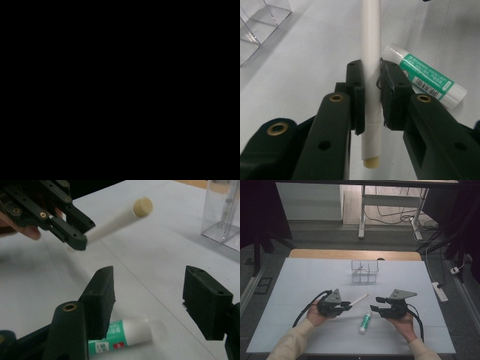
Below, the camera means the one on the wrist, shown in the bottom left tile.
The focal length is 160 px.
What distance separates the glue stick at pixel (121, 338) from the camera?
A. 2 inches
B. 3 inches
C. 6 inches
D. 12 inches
C.
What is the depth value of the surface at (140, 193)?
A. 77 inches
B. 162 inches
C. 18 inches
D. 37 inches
C.
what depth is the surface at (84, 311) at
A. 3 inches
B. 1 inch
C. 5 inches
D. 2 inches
A.
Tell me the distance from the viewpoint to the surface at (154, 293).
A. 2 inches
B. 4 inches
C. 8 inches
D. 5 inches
C.
